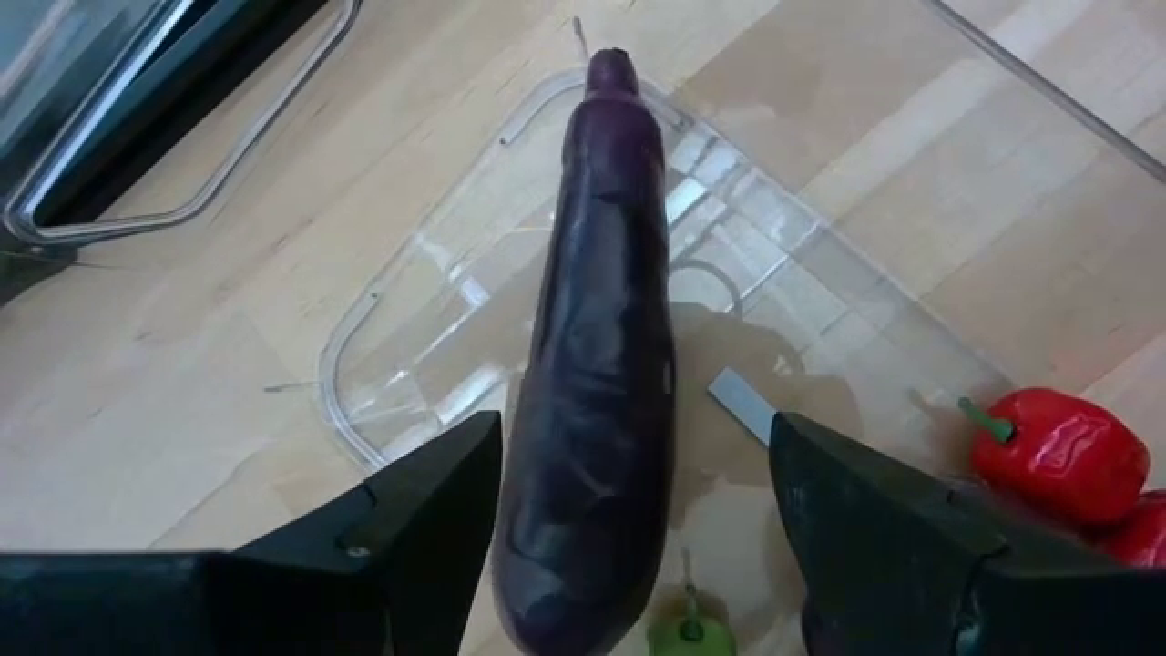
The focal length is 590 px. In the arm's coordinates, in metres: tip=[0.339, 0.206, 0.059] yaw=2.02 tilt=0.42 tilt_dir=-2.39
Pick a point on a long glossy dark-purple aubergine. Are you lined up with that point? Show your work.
Long glossy dark-purple aubergine: pixel (593, 347)
Spot straight below the gripper: (644, 431)
Gap right in the image ≈ -0.011 m
Gap up in the image ≈ 0.017 m
Image right, in the arm's axes = (cos(yaw), sin(yaw)) = (cos(2.02), sin(2.02)) = (-0.434, 0.901)
Image up, in the arm's axes = (-sin(yaw), cos(yaw)) = (-0.901, -0.434)
Move = gap right × image right + gap up × image up = -0.011 × (-0.434, 0.901) + 0.017 × (-0.901, -0.434) = (-0.011, -0.017) m
Target = tip + move = (0.339, 0.206) + (-0.011, -0.017) = (0.328, 0.189) m
Distance to move = √((-0.011)² + (-0.017)²) = 0.02025 m
Lined up (within 0.02 m)? 0.02025 ≥ 0.02, so no
